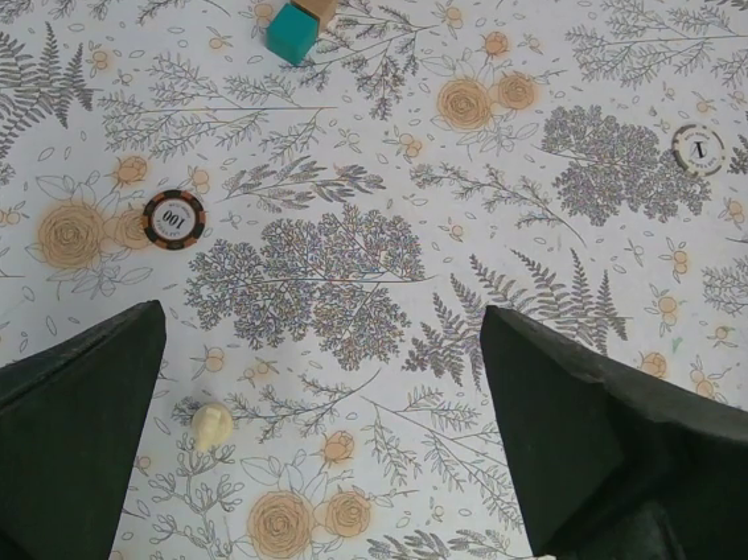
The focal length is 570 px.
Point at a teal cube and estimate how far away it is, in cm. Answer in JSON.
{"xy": [291, 32], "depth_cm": 37.2}
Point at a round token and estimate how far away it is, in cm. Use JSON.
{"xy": [699, 147], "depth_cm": 41.3}
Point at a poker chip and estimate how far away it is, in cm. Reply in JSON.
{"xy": [173, 217], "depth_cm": 36.5}
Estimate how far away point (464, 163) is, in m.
0.394
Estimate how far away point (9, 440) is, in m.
0.077
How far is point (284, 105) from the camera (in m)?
0.389
